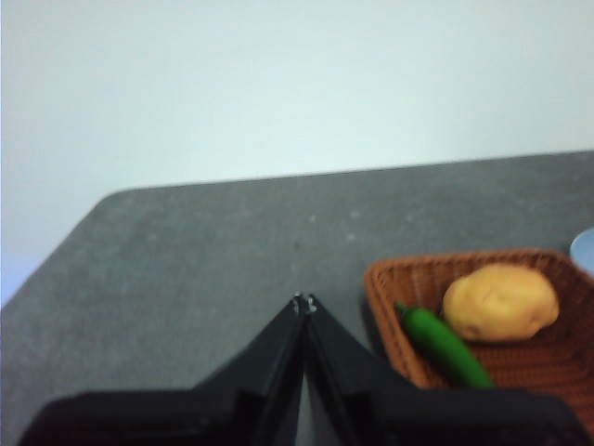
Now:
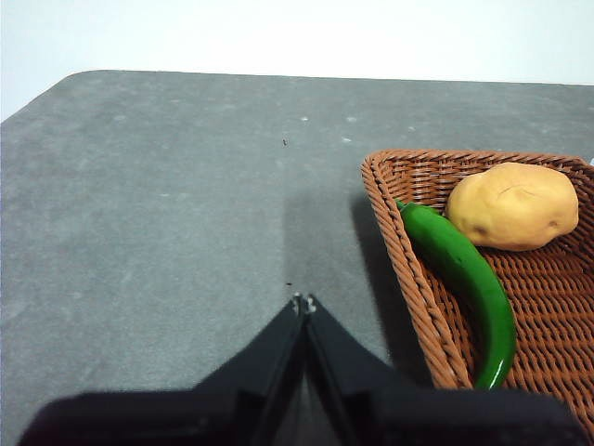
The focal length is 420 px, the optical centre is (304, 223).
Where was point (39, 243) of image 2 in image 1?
[96, 373]
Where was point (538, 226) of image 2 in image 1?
[521, 322]
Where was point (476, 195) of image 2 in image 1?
[464, 300]
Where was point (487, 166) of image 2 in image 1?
[474, 267]
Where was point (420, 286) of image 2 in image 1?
hidden
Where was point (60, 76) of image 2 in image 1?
[96, 197]
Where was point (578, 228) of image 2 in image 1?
[562, 315]
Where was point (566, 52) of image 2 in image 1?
[545, 126]
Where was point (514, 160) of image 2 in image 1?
[498, 258]
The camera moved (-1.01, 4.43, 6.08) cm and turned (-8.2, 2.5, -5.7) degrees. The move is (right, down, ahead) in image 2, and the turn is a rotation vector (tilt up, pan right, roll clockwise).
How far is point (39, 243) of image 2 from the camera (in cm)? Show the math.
In image 1: (96, 373)
Lens distortion: small
Corrected for the turn = (96, 373) rotated by (8.2, -2.5, 5.7) degrees = (70, 289)
Shift in y = 289 - 243 = 46 px
Pixels from centre = 289 - 223 = 66 px
Depth = (focal length * move down - pixels from centre * move ahead) / shift = (420 * 4.43 - 66 * 6.08) / 46 = (1860.6 - 401.28) / 46 = 1459.32 / 46 = 31.7 cm
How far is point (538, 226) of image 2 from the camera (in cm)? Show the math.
In image 1: (521, 322)
Lens distortion: small
Corrected for the turn = (521, 322) rotated by (8.2, -2.5, 5.7) degrees = (486, 278)
Shift in x = 486 - 538 = -52 px
Pixels from centre = 486 - 304 = 182 px
Depth = (focal length * move right - pixels from centre * move ahead) / shift = (420 * (-1.01) - 182 * 6.08) / (-52) = (-424.2 - 1106.56) / (-52) = -1530.76 / (-52) = 29.4 cm
